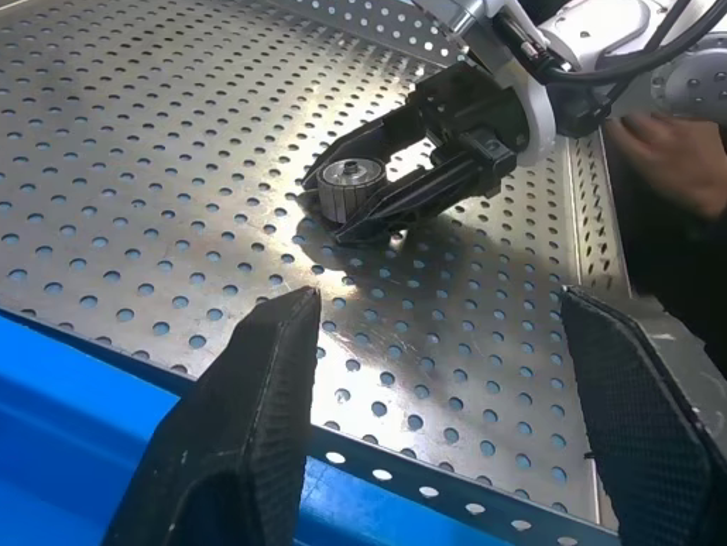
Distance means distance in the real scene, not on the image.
spatial distance the spot at pixel (17, 126) to the spot at pixel (336, 209) = 0.179 m
depth reading for the spot at pixel (528, 106) = 0.265 m
distance camera to the spot at pixel (17, 126) = 0.301 m
